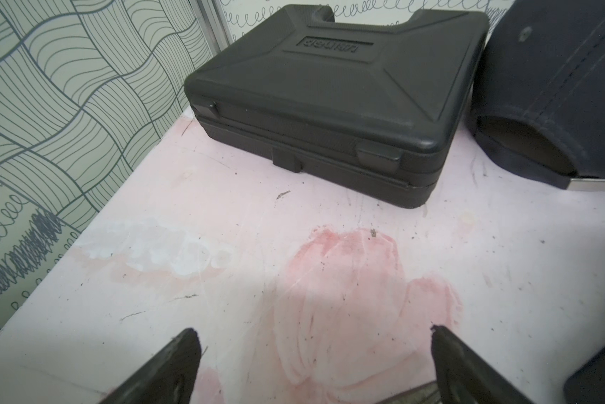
How far away is the black tool case at <322, 85> from the hand's fingertips? Reply in plain English. The gap from the gripper tips to the black tool case at <322, 85> is around 159 millimeters.
Still short of the dark baseball cap at <575, 73> after the jaws advance 50 millimeters straight ahead? Return a boolean. true
the move, not forward, that aims the claw at the dark baseball cap at <575, 73>? Reply in plain English. To point right at the dark baseball cap at <575, 73>, I need to shift 150 millimeters right and 90 millimeters up.
